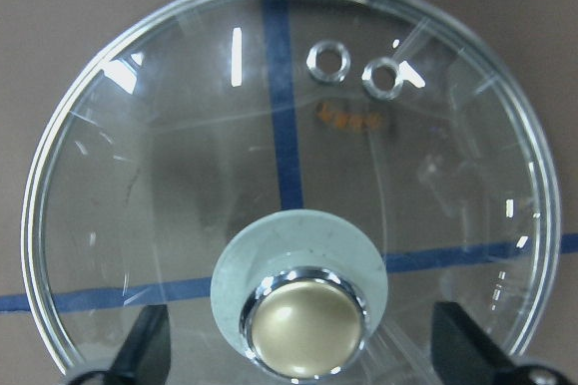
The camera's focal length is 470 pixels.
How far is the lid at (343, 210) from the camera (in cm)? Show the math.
Real size: about 24.0 cm
Opposite edges: (24, 212), (558, 209)
Size in the image = sqrt((558 - 24)^2 + (212 - 209)^2) = 534 px
Distance = focal length * real size / size in the image = 470 * 24.0 / 534 = 21.1 cm
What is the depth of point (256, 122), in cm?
19.8
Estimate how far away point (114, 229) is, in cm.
20.9
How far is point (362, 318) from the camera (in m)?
0.153
